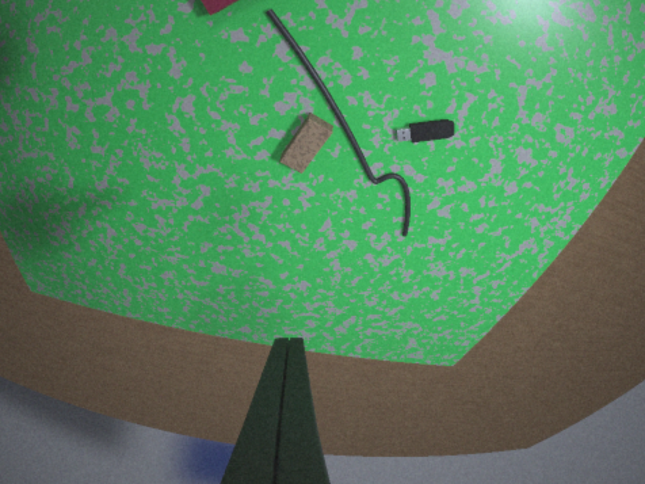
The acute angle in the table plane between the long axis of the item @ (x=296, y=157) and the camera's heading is 31°.
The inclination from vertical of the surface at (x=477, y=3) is 90°.
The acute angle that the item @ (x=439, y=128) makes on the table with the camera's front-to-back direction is 75°.
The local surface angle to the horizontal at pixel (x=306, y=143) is 0°.
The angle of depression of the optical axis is 47°.
